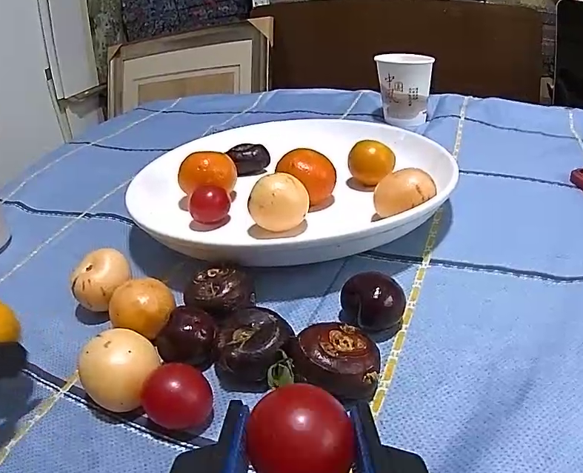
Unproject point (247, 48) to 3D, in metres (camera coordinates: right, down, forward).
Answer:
(-0.140, -0.608, 1.375)

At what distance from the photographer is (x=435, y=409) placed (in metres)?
0.18

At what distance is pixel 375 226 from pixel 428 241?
0.07 m

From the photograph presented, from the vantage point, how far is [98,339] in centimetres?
20.2

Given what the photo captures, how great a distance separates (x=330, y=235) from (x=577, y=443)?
0.16 metres

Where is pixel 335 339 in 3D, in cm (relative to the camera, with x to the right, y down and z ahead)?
(2.0, 4.7, 20.4)

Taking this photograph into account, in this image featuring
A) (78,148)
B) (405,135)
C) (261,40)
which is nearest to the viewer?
(405,135)

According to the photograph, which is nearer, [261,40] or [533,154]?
[533,154]

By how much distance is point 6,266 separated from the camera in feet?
1.14

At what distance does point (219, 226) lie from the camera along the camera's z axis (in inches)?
13.10

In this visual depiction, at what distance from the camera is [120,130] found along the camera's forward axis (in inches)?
25.54

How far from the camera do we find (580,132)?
50.9 centimetres

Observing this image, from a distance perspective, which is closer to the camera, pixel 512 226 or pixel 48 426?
pixel 48 426

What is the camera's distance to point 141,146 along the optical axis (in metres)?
0.58

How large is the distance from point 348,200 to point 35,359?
0.25 metres

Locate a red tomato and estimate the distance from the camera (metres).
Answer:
[299,443], 0.101 metres

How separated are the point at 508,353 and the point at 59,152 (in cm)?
59.9

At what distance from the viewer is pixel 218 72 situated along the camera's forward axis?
142.7cm
